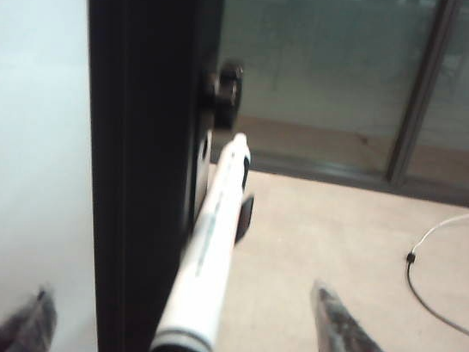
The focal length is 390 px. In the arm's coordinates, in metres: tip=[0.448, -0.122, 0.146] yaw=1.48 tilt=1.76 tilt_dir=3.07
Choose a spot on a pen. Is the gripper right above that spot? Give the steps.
Pen: at (211, 250)
Spot straight below the gripper: (182, 308)
Gap right in the image ≈ 0.006 m
Gap up in the image ≈ 0.023 m
Image right, in the arm's axes = (cos(yaw), sin(yaw)) = (cos(1.48), sin(1.48)) = (0.091, 0.996)
Image up, in the arm's axes = (-sin(yaw), cos(yaw)) = (-0.996, 0.091)
Move = gap right × image right + gap up × image up = 0.006 × (0.091, 0.996) + 0.023 × (-0.996, 0.091) = (-0.022, 0.008) m
Goal = tip + move = (0.448, -0.122) + (-0.022, 0.008) = (0.426, -0.114) m
Length of the move = √((-0.022)² + 0.008²) = 0.023 m
Lined up (within 0.02 m)? 0.023 ≥ 0.02, so no
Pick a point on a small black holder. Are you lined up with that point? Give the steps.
Small black holder: at (243, 216)
Spot straight below the gripper: (182, 308)
Gap right in the image ≈ 0.018 m
Gap up in the image ≈ 0.054 m
Image right, in the arm's axes = (cos(yaw), sin(yaw)) = (cos(1.48), sin(1.48)) = (0.091, 0.996)
Image up, in the arm's axes = (-sin(yaw), cos(yaw)) = (-0.996, 0.091)
Move = gap right × image right + gap up × image up = 0.018 × (0.091, 0.996) + 0.054 × (-0.996, 0.091) = (-0.052, 0.023) m
Goal = tip + move = (0.448, -0.122) + (-0.052, 0.023) = (0.396, -0.099) m
Length of the move = √((-0.052)² + 0.023²) = 0.057 m
Lined up (within 0.02 m)? 0.057 ≥ 0.02, so no
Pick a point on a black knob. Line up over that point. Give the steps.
Black knob: at (224, 94)
Spot straight below the gripper: (182, 308)
Gap right in the image ≈ 0.005 m
Gap up in the image ≈ 0.037 m
Image right, in the arm's axes = (cos(yaw), sin(yaw)) = (cos(1.48), sin(1.48)) = (0.091, 0.996)
Image up, in the arm's axes = (-sin(yaw), cos(yaw)) = (-0.996, 0.091)
Move = gap right × image right + gap up × image up = 0.005 × (0.091, 0.996) + 0.037 × (-0.996, 0.091) = (-0.036, 0.008) m
Goal = tip + move = (0.448, -0.122) + (-0.036, 0.008) = (0.412, -0.114) m
Length of the move = √((-0.036)² + 0.008²) = 0.037 m
Lined up already (within 0.02 m)? 0.037 ≥ 0.02, so no
